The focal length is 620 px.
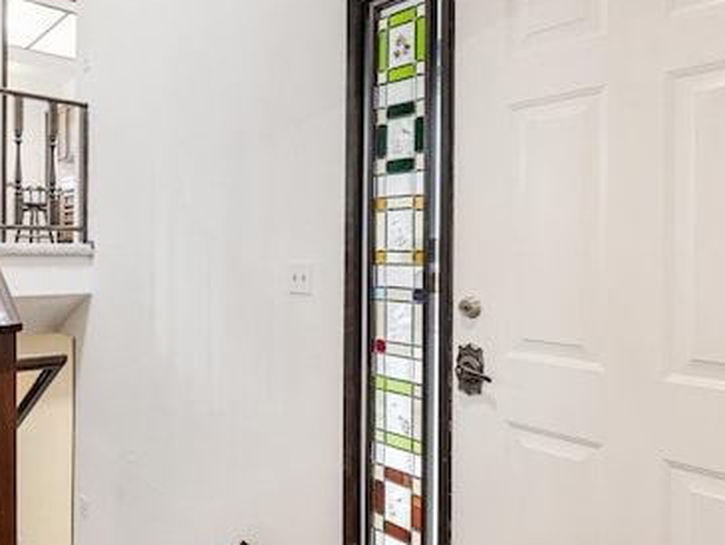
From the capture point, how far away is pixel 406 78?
5.85ft

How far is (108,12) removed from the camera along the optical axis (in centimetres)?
319

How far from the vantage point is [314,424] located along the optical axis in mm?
2038

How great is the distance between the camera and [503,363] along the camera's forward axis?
1.59 m

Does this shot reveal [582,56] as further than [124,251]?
No

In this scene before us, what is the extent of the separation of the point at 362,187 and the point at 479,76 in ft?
1.55

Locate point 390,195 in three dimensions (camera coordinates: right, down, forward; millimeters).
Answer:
(75, -226, 1842)

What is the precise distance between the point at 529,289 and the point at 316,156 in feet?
2.71

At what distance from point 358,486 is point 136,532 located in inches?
65.7

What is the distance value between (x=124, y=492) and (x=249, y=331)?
144 cm

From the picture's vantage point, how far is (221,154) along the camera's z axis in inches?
93.9

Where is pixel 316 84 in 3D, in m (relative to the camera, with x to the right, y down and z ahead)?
(-0.15, -0.61, 1.99)

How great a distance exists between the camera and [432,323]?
1742 mm

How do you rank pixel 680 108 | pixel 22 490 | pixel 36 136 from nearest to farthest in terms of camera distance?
pixel 680 108, pixel 22 490, pixel 36 136

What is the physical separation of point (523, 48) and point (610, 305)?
63 cm

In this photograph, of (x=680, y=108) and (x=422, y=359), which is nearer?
(x=680, y=108)

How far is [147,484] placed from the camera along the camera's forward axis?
289 cm

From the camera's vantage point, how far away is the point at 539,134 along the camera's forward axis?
1.51 meters

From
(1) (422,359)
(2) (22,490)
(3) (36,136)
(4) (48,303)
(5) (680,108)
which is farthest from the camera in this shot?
(3) (36,136)

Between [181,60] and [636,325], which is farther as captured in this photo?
[181,60]

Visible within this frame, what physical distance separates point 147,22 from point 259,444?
80.0 inches

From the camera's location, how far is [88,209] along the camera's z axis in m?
3.38

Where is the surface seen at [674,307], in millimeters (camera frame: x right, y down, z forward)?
(617, 68, 1332)
